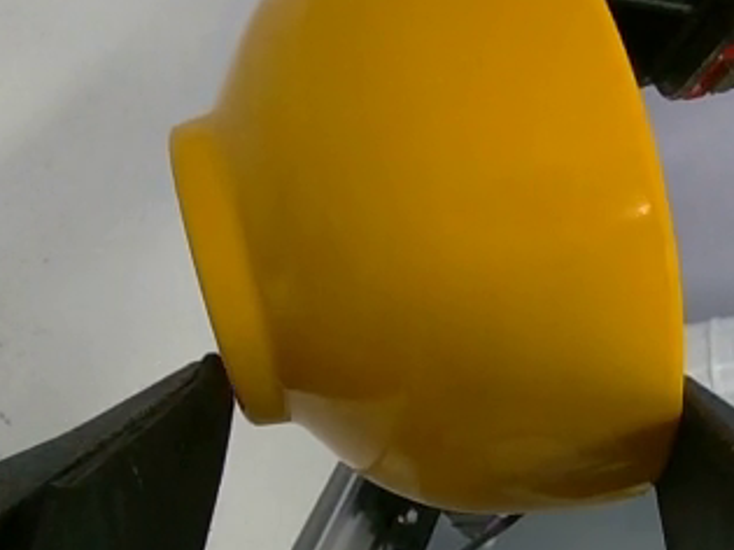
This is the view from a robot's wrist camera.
What's the length of the vector from the spot at pixel <287, 504> to the spot at pixel <31, 147>?
a) 242 mm
b) 149 mm
a
the spot at pixel <600, 187> vs the spot at pixel <185, 45>, which is further away
a) the spot at pixel <185, 45>
b) the spot at pixel <600, 187>
a
How far does the camera sit from the spot at pixel <544, 353>?
a) 115 mm
b) 28 mm
c) 57 mm
a
how far away is the spot at pixel <558, 269> from the camera in this shot
a) 204 mm
b) 111 mm
c) 61 mm
d) 372 mm
b
Depth of the spot at pixel <292, 161> from the viewer?
a) 123 mm
b) 261 mm
a
Looking at this photo, is the spot at pixel <31, 147> or the spot at pixel <287, 504> farther from where the picture was taken?
a) the spot at pixel <31, 147>
b) the spot at pixel <287, 504>
b
